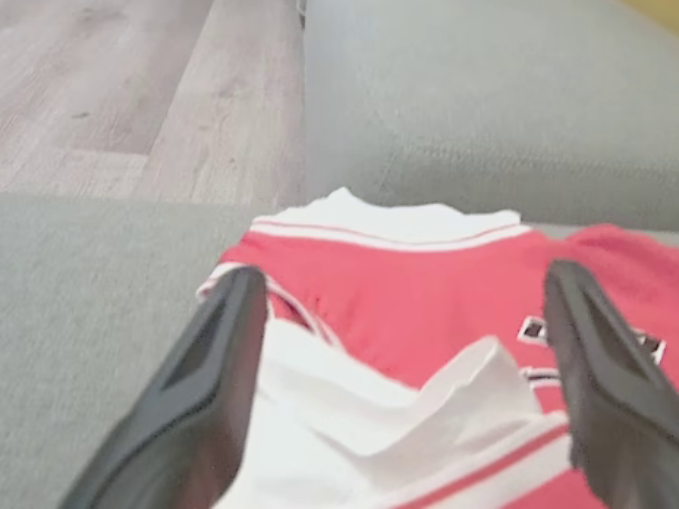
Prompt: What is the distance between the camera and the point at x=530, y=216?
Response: 630 millimetres.

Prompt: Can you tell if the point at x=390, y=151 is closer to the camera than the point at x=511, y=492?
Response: No.

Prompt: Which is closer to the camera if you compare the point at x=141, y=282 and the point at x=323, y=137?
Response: The point at x=141, y=282.

